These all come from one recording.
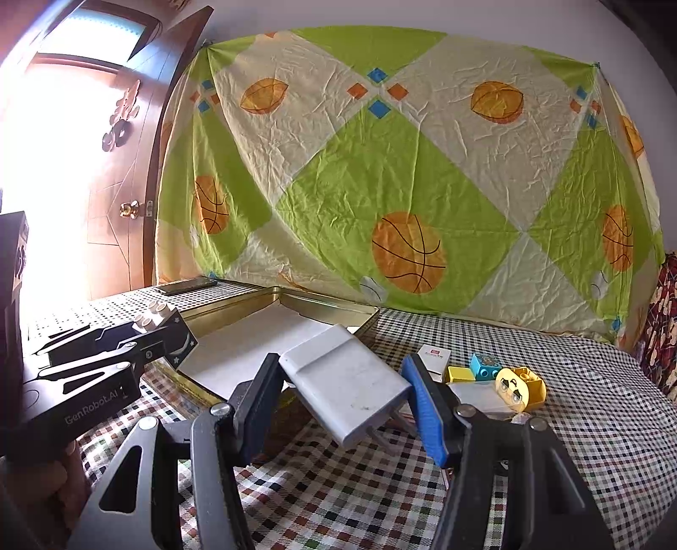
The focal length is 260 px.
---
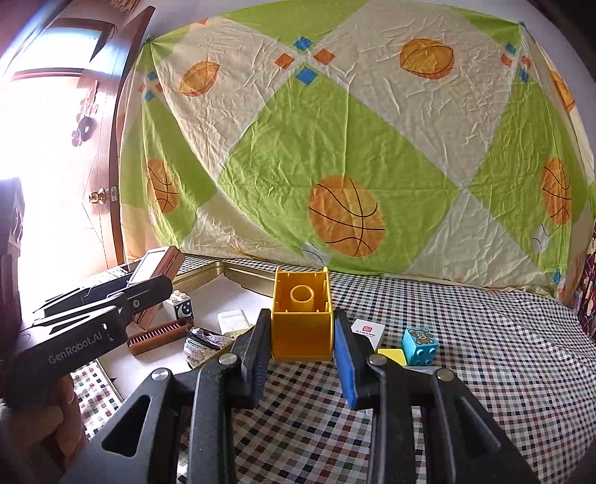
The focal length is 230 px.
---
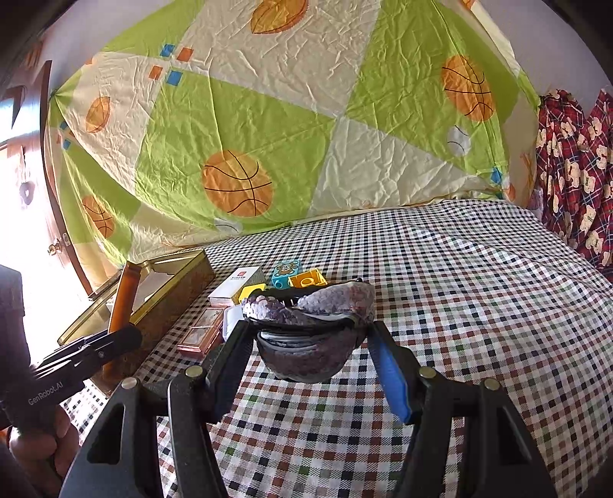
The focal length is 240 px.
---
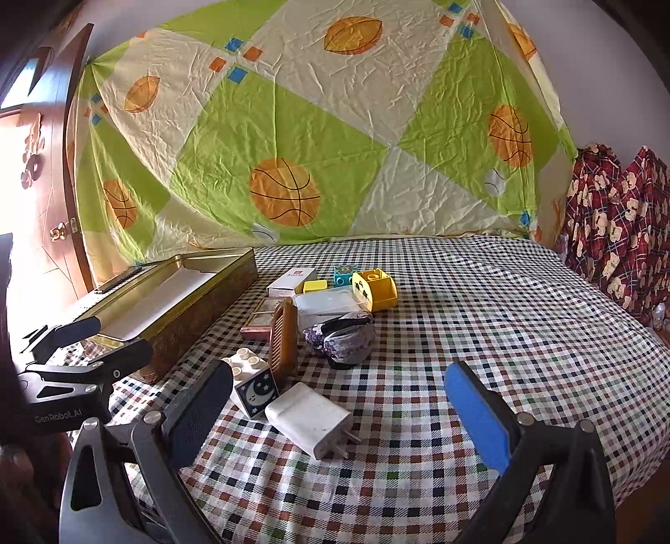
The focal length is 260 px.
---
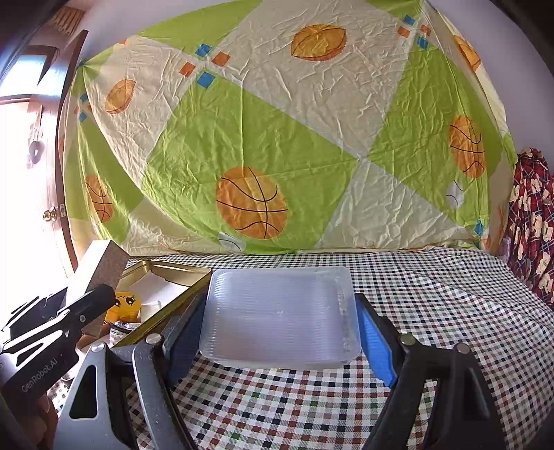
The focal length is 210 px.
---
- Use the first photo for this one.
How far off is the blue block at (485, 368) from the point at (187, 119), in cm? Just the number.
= 95.4
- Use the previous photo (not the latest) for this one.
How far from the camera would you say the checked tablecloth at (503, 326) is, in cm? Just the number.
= 24.0
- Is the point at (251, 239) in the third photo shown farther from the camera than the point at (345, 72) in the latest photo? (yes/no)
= Yes.
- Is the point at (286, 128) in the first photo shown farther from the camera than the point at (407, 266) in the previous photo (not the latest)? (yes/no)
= Yes.
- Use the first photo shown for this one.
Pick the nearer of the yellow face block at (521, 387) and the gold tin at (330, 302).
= yellow face block
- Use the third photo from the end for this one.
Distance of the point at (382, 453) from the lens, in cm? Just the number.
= 10.2
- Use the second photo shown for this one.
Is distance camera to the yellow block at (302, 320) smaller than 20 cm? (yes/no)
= Yes.
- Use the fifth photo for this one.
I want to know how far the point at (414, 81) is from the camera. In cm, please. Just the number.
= 31.3
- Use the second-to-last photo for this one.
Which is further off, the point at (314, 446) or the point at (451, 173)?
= point at (451, 173)
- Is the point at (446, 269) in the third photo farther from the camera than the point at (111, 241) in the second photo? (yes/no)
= No.
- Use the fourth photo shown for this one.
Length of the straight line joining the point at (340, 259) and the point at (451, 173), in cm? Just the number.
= 31.4
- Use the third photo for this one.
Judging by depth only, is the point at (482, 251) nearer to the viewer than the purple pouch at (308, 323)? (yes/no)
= No.
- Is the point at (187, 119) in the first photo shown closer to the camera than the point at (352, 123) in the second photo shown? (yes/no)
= No.
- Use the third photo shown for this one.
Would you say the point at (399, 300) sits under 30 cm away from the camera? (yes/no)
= Yes.
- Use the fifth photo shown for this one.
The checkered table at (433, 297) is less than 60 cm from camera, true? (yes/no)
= Yes.
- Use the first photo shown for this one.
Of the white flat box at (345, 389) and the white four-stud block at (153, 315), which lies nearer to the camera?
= white flat box
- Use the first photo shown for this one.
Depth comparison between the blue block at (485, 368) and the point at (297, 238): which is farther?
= point at (297, 238)
